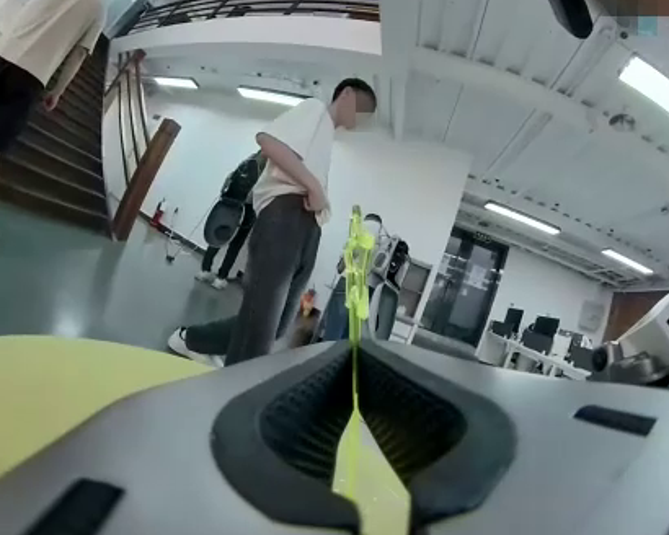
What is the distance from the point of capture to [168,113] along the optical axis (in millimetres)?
3496

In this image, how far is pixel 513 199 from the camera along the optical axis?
299.7 cm

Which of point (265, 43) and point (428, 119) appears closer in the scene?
point (265, 43)

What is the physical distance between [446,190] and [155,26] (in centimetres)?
527.9

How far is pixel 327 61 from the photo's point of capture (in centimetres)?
173.5

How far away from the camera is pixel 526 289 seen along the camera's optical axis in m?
3.92

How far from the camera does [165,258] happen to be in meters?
2.25

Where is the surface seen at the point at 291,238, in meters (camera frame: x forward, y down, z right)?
(0.858, -0.098, -0.152)

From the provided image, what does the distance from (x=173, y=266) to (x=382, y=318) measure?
194.8cm

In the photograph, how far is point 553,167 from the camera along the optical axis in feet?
6.56

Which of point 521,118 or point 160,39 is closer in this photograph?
point 521,118

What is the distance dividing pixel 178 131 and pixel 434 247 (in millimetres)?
2915

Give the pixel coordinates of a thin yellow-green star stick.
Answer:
(354, 281)

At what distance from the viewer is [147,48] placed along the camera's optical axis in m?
2.21

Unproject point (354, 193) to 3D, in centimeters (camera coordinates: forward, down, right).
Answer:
(273.9, -85.2, 23.2)

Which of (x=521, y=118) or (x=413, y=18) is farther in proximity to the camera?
(x=521, y=118)

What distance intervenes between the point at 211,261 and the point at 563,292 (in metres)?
5.80

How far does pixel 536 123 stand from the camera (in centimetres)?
160.0
